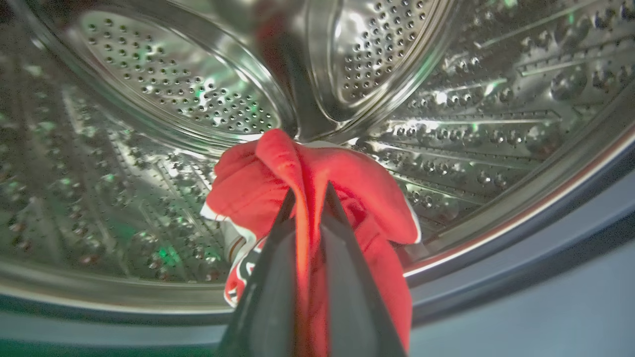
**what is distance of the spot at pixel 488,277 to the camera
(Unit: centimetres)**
14.9 centimetres

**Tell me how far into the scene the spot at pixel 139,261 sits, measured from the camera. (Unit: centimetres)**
18.3 centimetres

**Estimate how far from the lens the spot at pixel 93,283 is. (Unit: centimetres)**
15.0 centimetres

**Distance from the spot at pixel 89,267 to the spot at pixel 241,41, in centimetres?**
31.0 centimetres

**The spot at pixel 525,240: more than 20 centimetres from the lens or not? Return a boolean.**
False

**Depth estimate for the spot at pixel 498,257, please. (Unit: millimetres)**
149 millimetres

